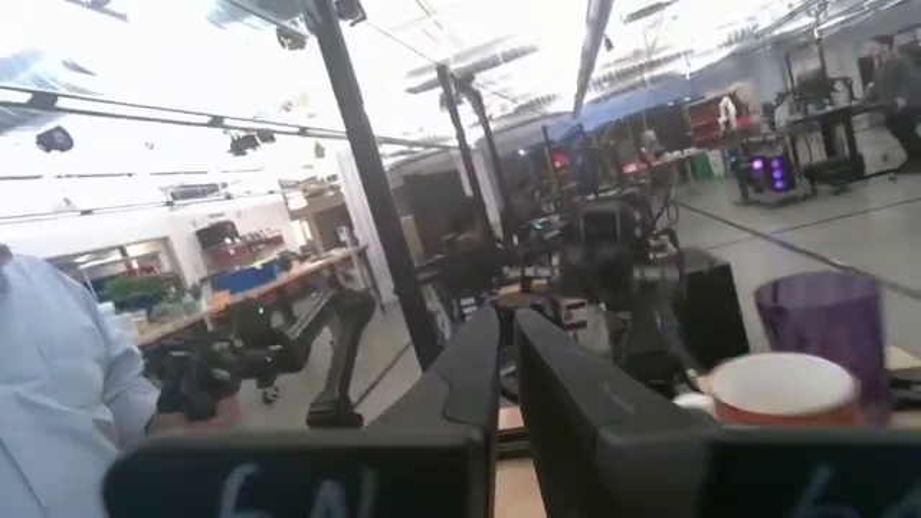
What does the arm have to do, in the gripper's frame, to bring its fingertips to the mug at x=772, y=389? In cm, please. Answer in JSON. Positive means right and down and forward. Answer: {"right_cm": 22.1, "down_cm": 15.6, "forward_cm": 19.3}
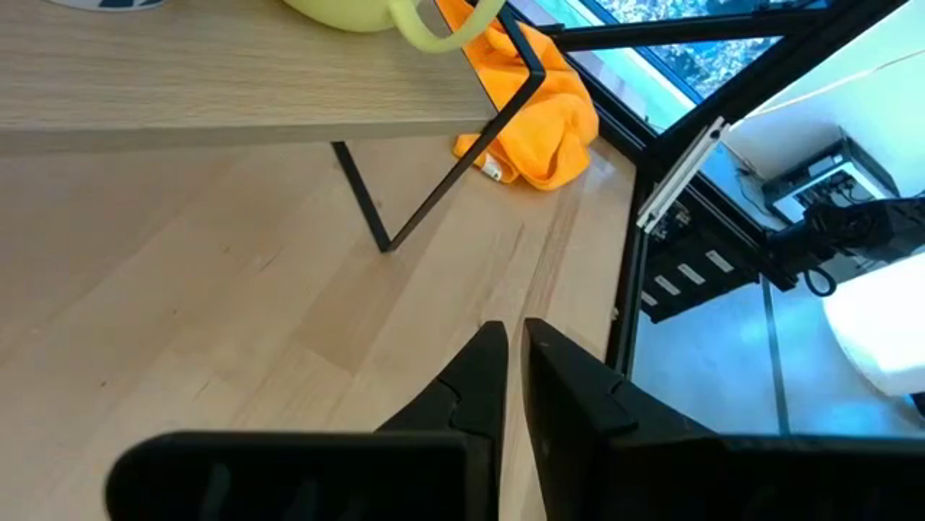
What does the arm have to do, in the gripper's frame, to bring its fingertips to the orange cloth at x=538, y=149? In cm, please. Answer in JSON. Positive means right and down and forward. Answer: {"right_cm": 5.8, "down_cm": -0.6, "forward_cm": 36.7}
